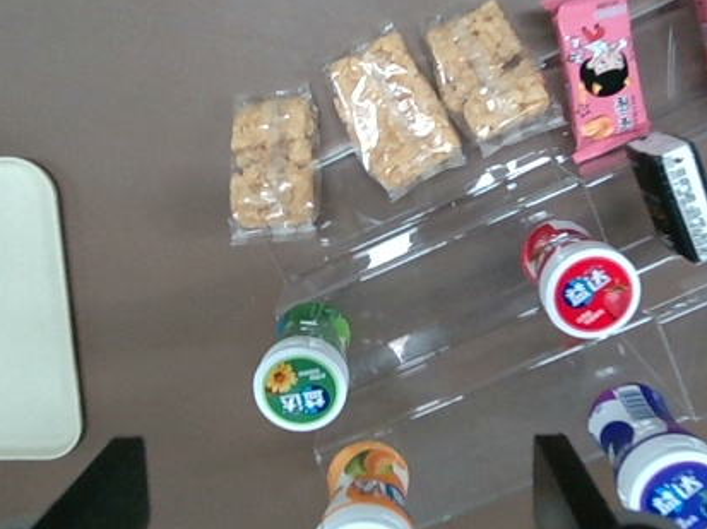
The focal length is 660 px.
Seen from the camera, the blue-lidded canister seen at column 675, row 476 lies at a depth of 333 mm.
Comparing the point at column 367, row 76 and the point at column 28, row 512, the smaller distance from the camera belongs to the point at column 367, row 76.
The distance between the lens and the point at column 358, row 329 is 568 mm.
